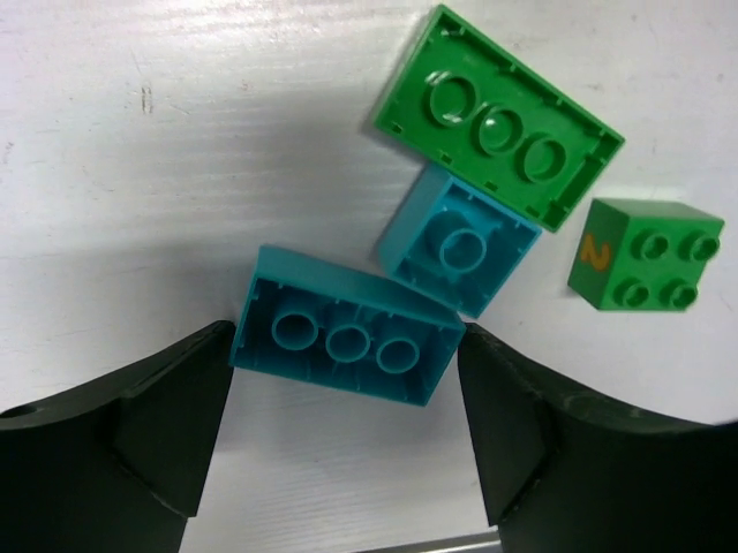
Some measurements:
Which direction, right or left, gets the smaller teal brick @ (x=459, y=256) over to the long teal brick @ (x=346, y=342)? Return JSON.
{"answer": "left"}
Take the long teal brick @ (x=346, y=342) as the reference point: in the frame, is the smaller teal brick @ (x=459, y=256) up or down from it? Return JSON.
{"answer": "up"}
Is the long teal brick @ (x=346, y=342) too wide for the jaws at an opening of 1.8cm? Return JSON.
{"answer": true}
